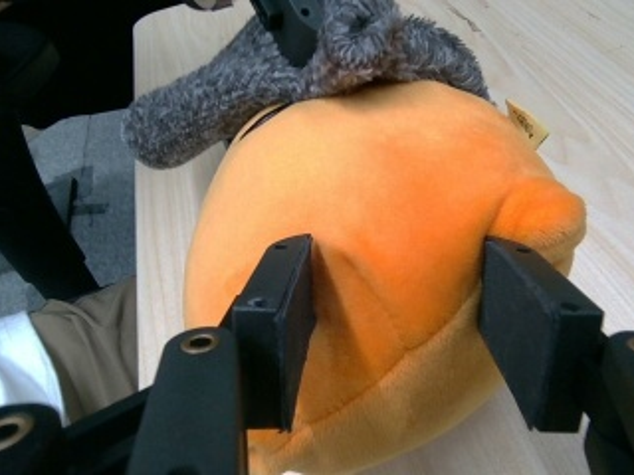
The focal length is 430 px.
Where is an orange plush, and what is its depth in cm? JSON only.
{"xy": [393, 169], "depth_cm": 11.7}
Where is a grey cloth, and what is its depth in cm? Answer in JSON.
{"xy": [379, 44], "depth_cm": 12.5}
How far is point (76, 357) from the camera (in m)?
0.282
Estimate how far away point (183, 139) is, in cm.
17.9
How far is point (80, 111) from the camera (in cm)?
123.4
